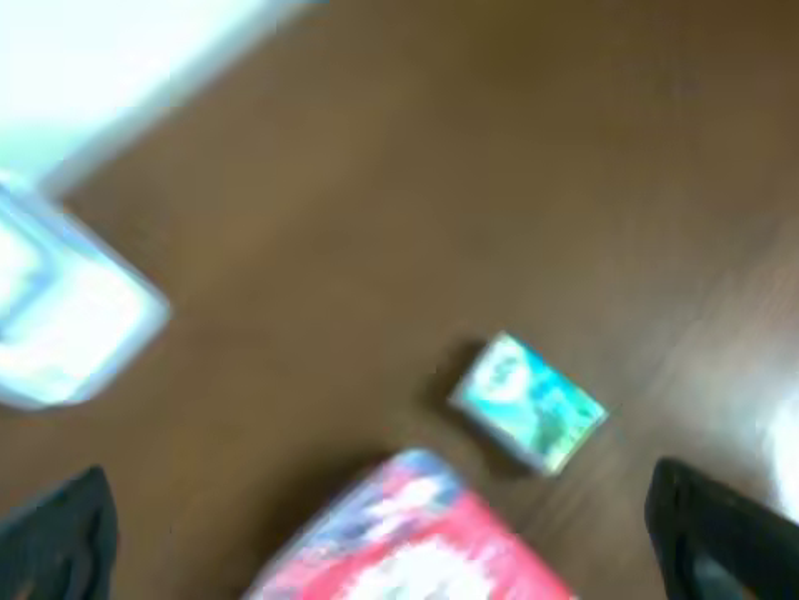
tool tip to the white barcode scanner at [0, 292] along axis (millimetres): 183
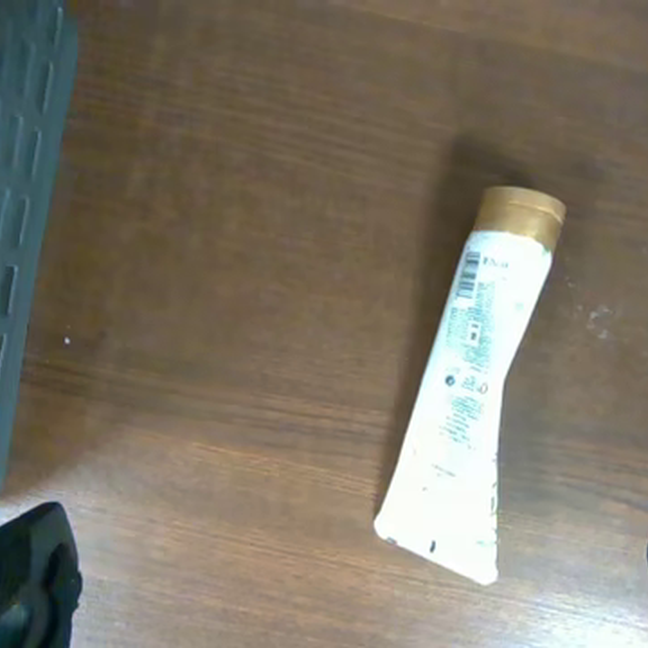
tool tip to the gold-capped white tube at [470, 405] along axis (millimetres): 193
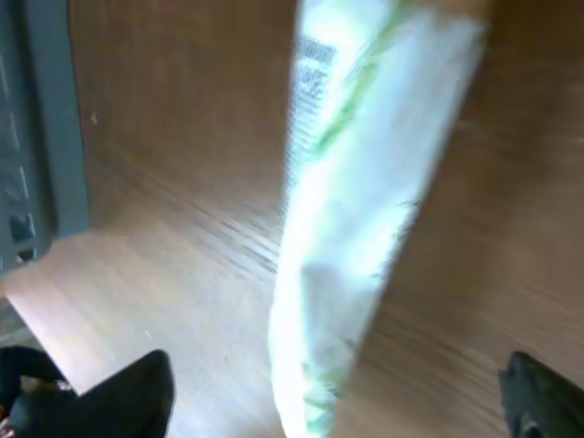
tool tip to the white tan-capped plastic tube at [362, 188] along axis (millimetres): 42
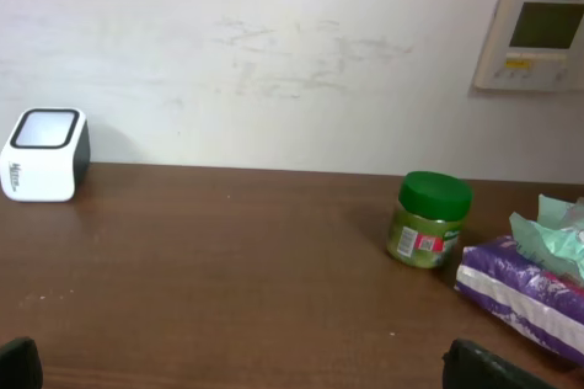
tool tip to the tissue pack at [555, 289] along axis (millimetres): 182
